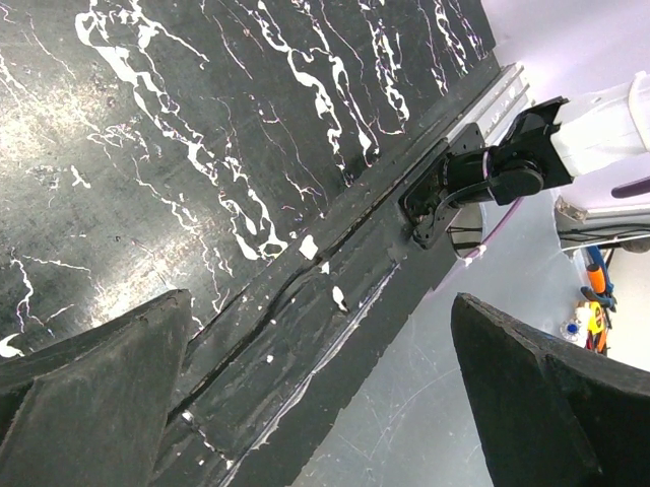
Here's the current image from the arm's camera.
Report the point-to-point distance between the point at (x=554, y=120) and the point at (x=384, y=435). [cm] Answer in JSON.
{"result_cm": 34.6}
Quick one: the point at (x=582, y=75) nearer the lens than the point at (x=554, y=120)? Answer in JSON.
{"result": false}
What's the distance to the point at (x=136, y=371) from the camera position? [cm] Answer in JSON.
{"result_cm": 10.7}
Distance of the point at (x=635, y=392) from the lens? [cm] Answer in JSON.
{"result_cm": 6.5}
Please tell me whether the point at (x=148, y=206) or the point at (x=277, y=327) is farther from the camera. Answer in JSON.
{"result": "point at (x=277, y=327)"}
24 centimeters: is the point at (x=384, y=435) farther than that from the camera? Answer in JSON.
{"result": true}
